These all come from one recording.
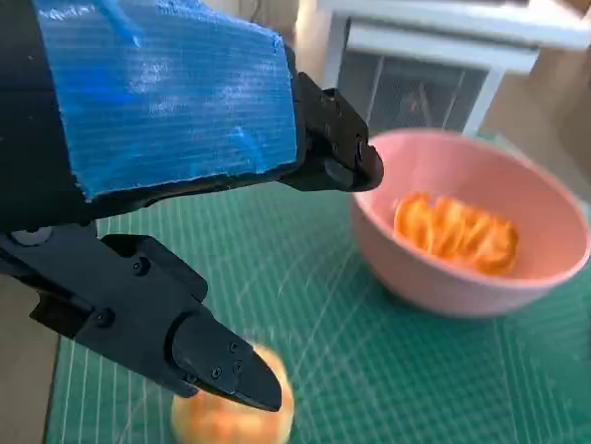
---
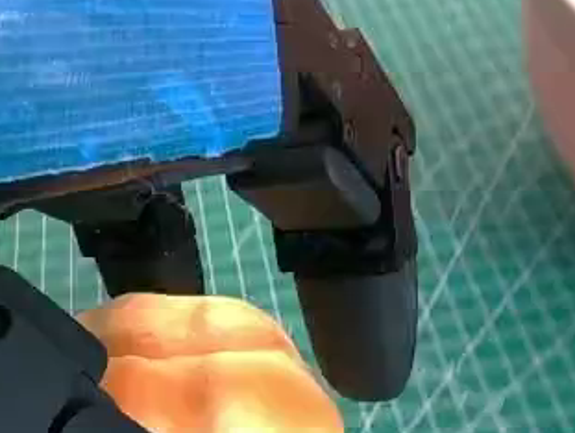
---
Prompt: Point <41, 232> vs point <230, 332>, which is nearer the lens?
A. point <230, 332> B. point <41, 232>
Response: A. point <230, 332>

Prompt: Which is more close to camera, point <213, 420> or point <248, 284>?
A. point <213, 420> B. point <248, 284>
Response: A. point <213, 420>

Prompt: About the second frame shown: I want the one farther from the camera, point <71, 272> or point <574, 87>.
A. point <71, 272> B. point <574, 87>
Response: A. point <71, 272>

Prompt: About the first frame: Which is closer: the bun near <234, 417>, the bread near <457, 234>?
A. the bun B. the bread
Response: A. the bun

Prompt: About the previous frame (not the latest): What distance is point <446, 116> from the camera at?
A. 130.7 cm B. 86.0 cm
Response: A. 130.7 cm

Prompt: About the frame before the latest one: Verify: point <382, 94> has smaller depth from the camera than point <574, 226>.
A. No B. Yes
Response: A. No

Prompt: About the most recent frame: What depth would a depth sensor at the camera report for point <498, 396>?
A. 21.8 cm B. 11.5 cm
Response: A. 21.8 cm

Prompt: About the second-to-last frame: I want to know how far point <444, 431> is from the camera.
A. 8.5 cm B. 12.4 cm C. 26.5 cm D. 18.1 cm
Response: C. 26.5 cm

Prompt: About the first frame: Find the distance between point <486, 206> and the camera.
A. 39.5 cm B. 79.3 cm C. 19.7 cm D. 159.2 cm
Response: A. 39.5 cm

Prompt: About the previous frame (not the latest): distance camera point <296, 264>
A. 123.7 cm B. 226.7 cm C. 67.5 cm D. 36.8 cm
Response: D. 36.8 cm

